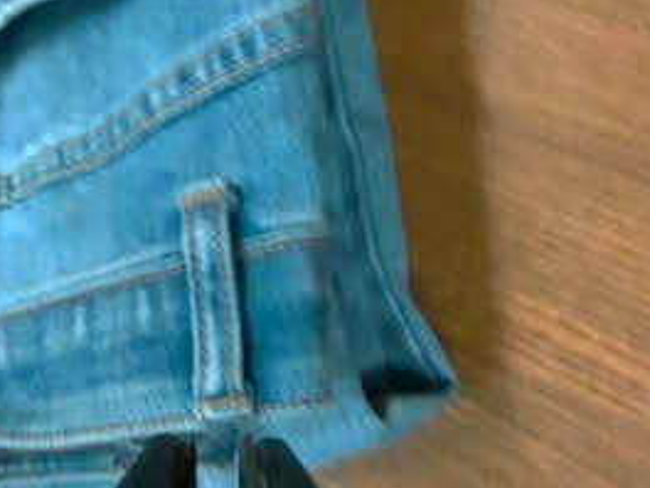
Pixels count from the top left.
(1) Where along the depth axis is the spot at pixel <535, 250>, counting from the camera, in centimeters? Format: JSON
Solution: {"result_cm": 21.3}
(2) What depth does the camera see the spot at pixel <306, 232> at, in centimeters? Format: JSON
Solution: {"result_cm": 19.4}
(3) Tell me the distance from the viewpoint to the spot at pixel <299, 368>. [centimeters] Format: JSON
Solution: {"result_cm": 19.1}
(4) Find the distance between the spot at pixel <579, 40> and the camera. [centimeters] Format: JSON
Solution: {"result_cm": 20.7}
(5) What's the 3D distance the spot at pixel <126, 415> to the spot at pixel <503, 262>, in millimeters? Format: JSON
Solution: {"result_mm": 104}
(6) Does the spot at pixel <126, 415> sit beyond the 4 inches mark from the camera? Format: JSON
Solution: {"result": true}
